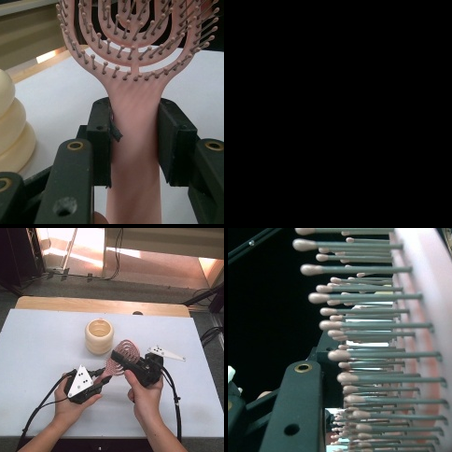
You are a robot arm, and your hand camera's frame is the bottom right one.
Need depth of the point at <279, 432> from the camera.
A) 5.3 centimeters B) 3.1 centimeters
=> A
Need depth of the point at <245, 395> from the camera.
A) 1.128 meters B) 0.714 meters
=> A
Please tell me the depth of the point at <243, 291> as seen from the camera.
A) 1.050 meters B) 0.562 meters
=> A
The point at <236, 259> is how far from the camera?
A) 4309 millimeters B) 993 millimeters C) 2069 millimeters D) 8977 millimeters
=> B
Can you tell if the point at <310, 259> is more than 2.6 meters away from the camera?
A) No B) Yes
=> A
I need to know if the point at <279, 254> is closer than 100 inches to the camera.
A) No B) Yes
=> B
